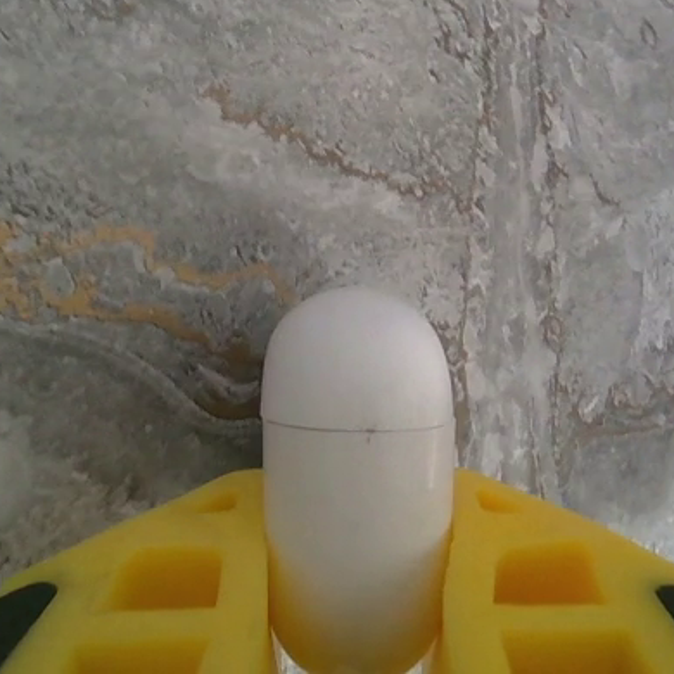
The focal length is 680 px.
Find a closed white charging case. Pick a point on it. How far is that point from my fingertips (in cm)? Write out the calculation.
Where the fingertips would meet: pixel (351, 515), depth ~ 9.3 cm
Closed white charging case: pixel (356, 451), depth ~ 6.7 cm
Forward = object depth - fingertip depth = 6.7 - 9.3 = -2.6 cm
Right of the fingertips ~ 0.0 cm
Down from the fingertips ~ -1.6 cm
Straight-line distance = sqrt(forward**2 + right**2 + down**2) = sqrt((-2.6)**2 + 0.0**2 + (-1.6)**2) = 3.1 cm
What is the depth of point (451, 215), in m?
0.16
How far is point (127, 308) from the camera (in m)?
0.10
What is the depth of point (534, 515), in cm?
7.8
